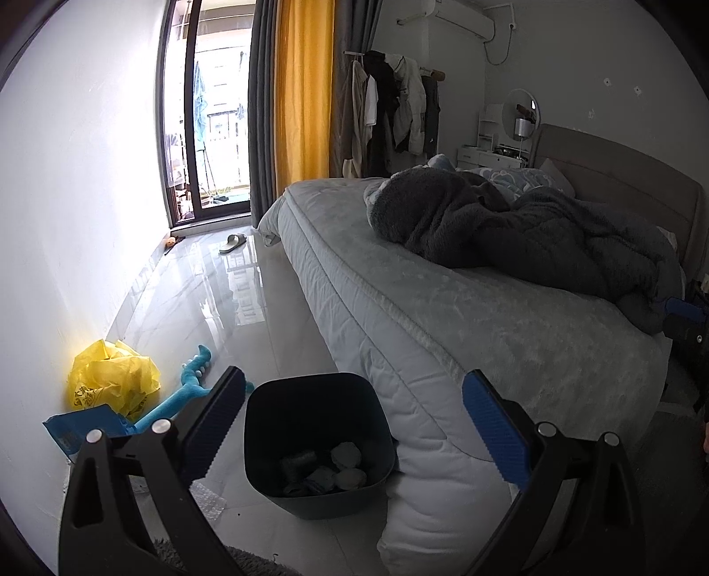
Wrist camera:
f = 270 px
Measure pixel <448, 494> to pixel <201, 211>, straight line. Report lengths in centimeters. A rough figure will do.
242 cm
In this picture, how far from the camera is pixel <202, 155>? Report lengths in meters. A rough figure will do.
1.77 m
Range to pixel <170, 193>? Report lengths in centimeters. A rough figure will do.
176 cm
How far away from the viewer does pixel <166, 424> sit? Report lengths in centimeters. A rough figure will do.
6 cm
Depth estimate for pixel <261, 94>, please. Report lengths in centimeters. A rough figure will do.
141 cm
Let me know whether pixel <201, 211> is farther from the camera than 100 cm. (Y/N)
Y
